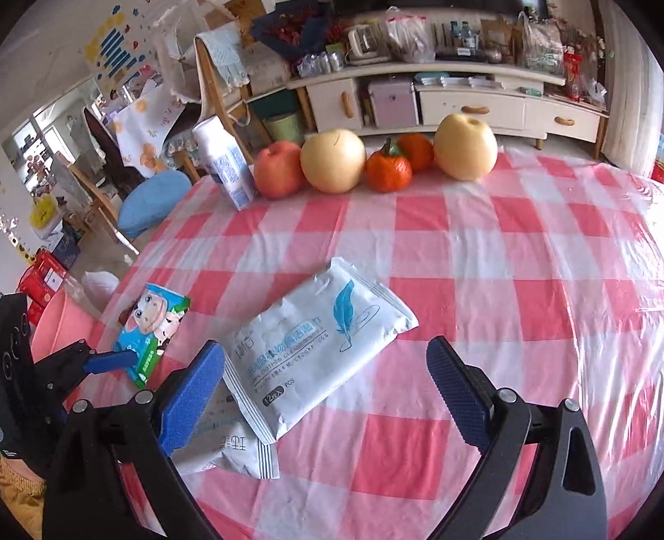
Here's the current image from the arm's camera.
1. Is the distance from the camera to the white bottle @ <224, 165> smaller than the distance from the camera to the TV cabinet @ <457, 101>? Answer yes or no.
Yes.
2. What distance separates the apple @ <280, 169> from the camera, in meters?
The depth is 0.302 meters.
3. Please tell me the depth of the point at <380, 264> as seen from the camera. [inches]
Maybe 9.2 inches.
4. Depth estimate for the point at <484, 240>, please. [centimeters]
It's roughly 21.8 centimeters from the lens.
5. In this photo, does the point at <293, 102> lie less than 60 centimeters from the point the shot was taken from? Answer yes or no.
No.
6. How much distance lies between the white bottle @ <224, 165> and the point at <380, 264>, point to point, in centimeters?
Close to 23.5 centimeters.
